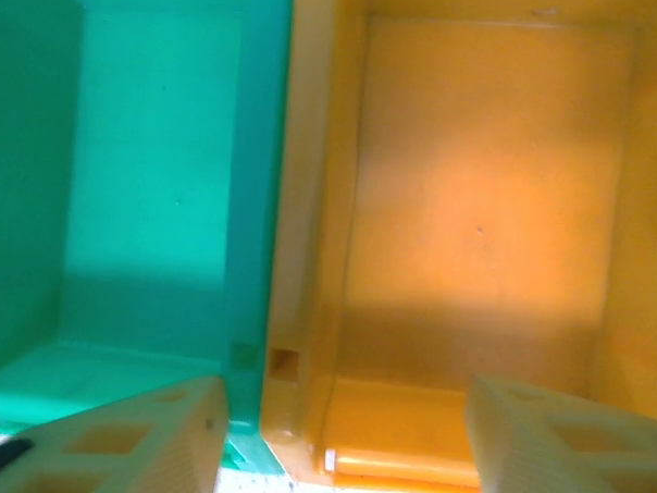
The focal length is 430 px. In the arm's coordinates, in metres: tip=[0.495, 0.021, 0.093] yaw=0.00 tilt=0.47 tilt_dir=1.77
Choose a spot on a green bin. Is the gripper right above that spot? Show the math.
Green bin: pixel (153, 188)
Going straight down, the gripper lands at: (365, 322)
Offset right in the picture: about -0.088 m
Offset up in the picture: about 0.056 m
Picture right, in the arm's axes = (cos(yaw), sin(yaw)) = (cos(0.00), sin(0.00)) = (1.000, 0.000)
Picture up, in the arm's axes = (-sin(yaw), cos(yaw)) = (0.000, 1.000)
Move = offset right * picture right + offset up * picture up = -0.088 * (1.000, 0.000) + 0.056 * (0.000, 1.000) = (-0.088, 0.056) m
Goal = tip + move = (0.495, 0.021) + (-0.088, 0.056) = (0.407, 0.077) m
Length of the move = sqrt((-0.088)^2 + 0.056^2) = 0.104 m
Lined up (within 0.02 m)? 0.104 >= 0.02, so no
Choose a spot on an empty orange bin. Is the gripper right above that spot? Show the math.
Empty orange bin: pixel (480, 188)
Going straight down, the gripper lands at: (365, 322)
Offset right in the picture: about 0.045 m
Offset up in the picture: about 0.052 m
Picture right, in the arm's axes = (cos(yaw), sin(yaw)) = (cos(0.00), sin(0.00)) = (1.000, 0.000)
Picture up, in the arm's axes = (-sin(yaw), cos(yaw)) = (0.000, 1.000)
Move = offset right * picture right + offset up * picture up = 0.045 * (1.000, 0.000) + 0.052 * (0.000, 1.000) = (0.045, 0.052) m
Goal = tip + move = (0.495, 0.021) + (0.045, 0.052) = (0.540, 0.073) m
Length of the move = sqrt(0.045^2 + 0.052^2) = 0.069 m
Lined up (within 0.02 m)? 0.069 >= 0.02, so no
